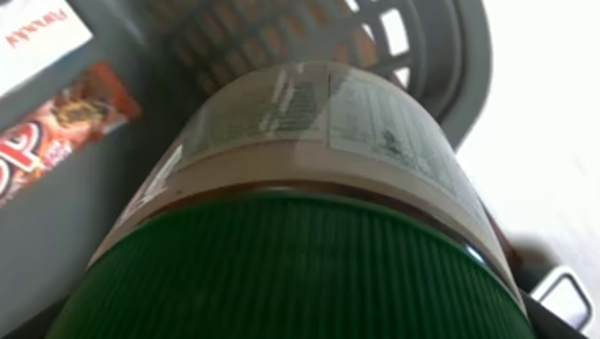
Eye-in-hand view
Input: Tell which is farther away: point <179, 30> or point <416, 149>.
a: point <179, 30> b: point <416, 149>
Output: a
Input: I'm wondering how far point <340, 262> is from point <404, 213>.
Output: 0.014 metres.
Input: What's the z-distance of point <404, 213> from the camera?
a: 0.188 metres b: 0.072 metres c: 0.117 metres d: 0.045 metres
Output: b
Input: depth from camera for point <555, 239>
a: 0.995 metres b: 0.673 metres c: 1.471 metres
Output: b
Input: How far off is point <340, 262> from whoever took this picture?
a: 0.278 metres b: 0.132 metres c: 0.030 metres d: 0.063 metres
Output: d
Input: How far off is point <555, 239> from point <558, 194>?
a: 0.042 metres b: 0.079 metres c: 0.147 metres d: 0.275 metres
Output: b
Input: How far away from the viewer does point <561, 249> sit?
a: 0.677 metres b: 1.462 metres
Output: a
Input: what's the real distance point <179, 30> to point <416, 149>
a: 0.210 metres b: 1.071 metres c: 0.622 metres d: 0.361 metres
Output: d
